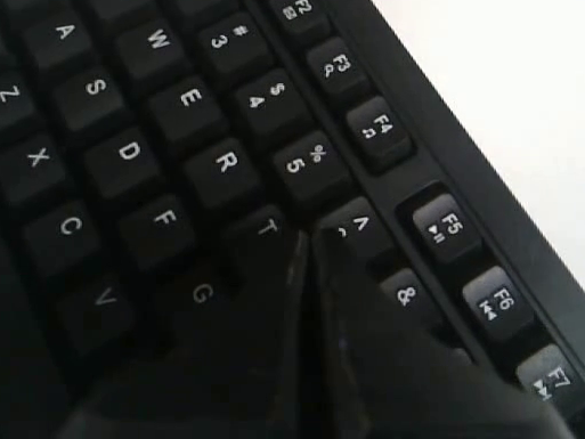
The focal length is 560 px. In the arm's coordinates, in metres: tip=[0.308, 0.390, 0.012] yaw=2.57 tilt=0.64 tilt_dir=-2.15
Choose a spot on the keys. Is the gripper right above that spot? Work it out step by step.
Keys: pixel (126, 153)
Where the gripper would land: (308, 300)
Offset right in the picture ≈ -0.044 m
Offset up in the picture ≈ 0.033 m
Picture right, in the arm's axes = (cos(yaw), sin(yaw)) = (cos(2.57), sin(2.57)) = (-0.841, 0.541)
Picture up, in the arm's axes = (-sin(yaw), cos(yaw)) = (-0.541, -0.841)
Move = offset right * picture right + offset up * picture up = -0.044 * (-0.841, 0.541) + 0.033 * (-0.541, -0.841) = (0.019, -0.052) m
New position = tip + move = (0.308, 0.390) + (0.019, -0.052) = (0.327, 0.338) m
Length of the move = sqrt(0.019^2 + (-0.052)^2) = 0.055 m
Lined up (within 0.02 m)? 0.055 >= 0.02, so no
